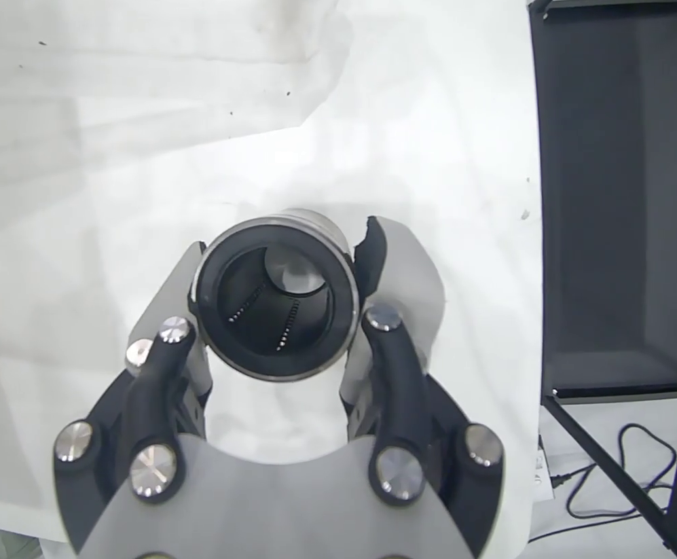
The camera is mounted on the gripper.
Find the short metal sleeve. Give the pixel, then the depth in centimeters.
(278, 308), 11.6 cm

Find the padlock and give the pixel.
I can't spot any padlock.

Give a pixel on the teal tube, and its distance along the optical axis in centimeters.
I don't see any teal tube in this image.

